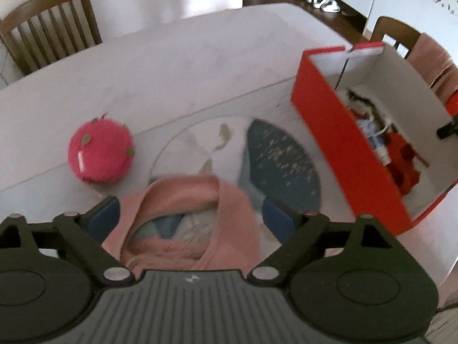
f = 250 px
Width of the pink plush fruit please. Answer in a sentence.
The span of the pink plush fruit from edge to edge is 9.2 centimetres.

the depth at the table mat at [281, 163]? Answer in a sentence.
The table mat has a depth from the camera of 35.6 centimetres.

For my depth test, please say which of the tabletop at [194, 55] and the pink slipper is the farther object. Answer in a sentence.
Measured from the camera, the farther of the tabletop and the pink slipper is the tabletop.

